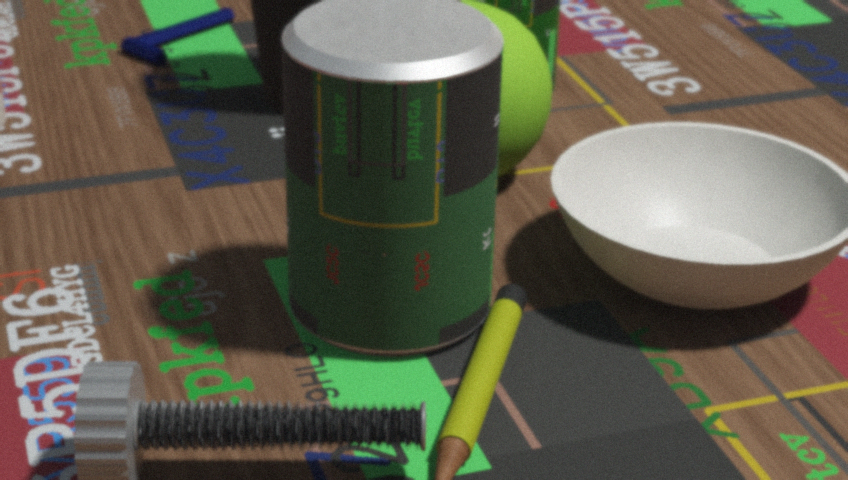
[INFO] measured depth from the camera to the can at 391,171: 490 millimeters
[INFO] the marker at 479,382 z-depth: 497 millimeters
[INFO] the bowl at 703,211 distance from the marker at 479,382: 159 millimeters
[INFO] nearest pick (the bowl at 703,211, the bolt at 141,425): The bolt
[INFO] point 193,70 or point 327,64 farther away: Point 193,70
